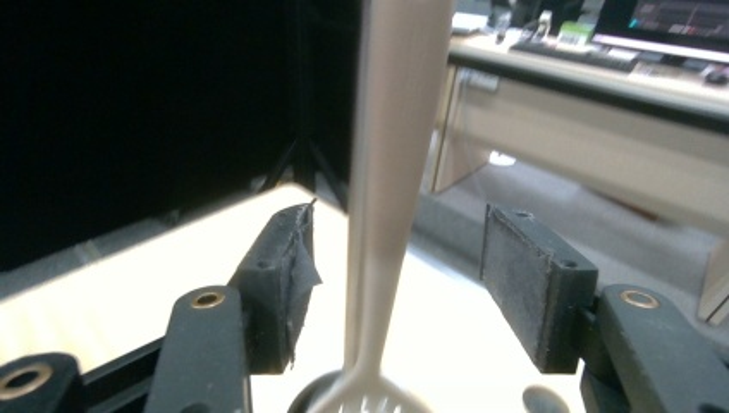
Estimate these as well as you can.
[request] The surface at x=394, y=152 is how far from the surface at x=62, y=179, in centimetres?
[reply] 139.1 cm.
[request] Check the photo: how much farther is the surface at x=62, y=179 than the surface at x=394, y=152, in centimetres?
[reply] 103.9 cm.
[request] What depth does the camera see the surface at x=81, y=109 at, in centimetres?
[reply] 108.7 cm.
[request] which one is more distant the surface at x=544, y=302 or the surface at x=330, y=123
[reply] The surface at x=330, y=123.
